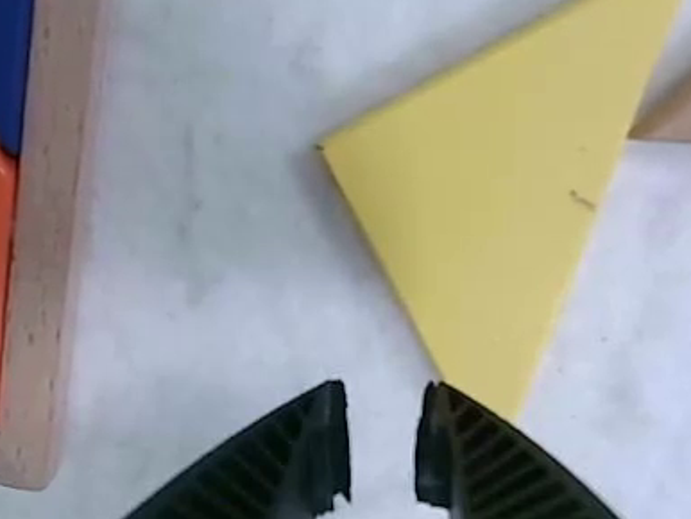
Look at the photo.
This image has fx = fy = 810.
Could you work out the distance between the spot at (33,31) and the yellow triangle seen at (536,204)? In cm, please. Straight line: 8.8cm.
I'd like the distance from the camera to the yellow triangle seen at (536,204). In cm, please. Depth: 13.4cm.
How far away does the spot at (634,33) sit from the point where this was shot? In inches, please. 5.0in.
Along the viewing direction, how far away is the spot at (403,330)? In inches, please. Somewhere near 5.8in.
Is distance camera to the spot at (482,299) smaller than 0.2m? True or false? true
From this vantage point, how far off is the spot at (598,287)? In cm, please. The spot at (598,287) sits about 14.3cm away.
